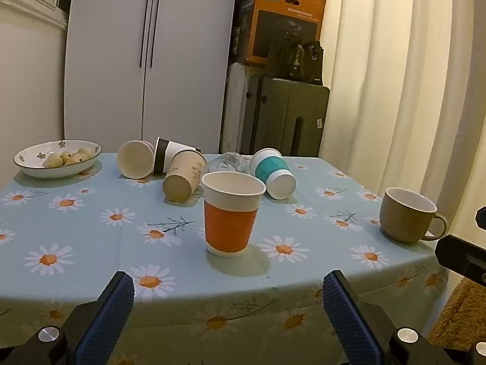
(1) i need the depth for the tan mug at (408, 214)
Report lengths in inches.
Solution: Close to 15.9in.
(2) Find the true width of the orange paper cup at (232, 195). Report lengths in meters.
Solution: Just about 0.060m.
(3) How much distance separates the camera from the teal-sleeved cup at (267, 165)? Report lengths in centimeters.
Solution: 55.3cm or so.
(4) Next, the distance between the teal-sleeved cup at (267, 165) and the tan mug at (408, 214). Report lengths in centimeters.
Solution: The distance is about 27.2cm.
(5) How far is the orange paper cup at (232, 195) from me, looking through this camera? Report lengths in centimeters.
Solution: 31.8cm or so.
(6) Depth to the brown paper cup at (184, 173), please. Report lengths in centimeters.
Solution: The brown paper cup at (184, 173) sits about 47.3cm away.
